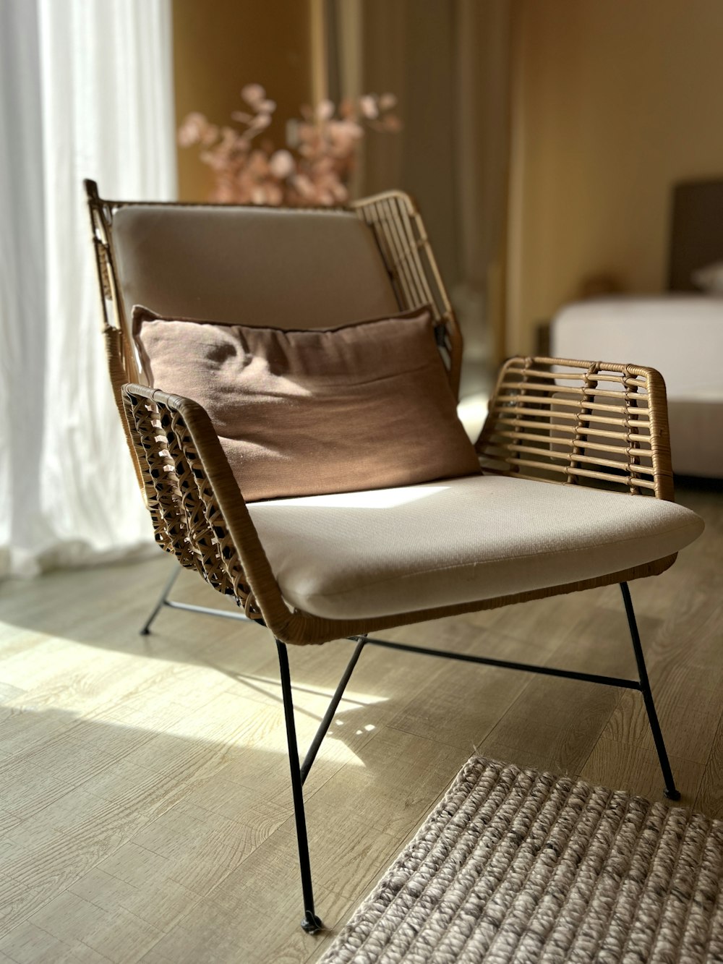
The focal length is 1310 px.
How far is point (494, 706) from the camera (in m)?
1.881
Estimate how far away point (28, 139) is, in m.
2.342
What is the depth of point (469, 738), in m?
1.791
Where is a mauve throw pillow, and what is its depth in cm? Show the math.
Location: (315, 400)
Opposite edges: (142, 362), (465, 434)
Size in the image = sqrt((465 - 142)^2 + (434 - 362)^2) = 331 px
Physical size ≈ 45.8 cm
Distance = focal length * physical size / size in the image = 1310 * 45.8 / 331 = 181.3 cm
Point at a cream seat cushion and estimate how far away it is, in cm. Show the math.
Location: (457, 541)
Opposite edges: (268, 556), (700, 526)
Size in the image = sqrt((700 - 268)^2 + (556 - 526)^2) = 433 px
Physical size ≈ 50.1 cm
Distance = focal length * physical size / size in the image = 1310 * 50.1 / 433 = 151.6 cm
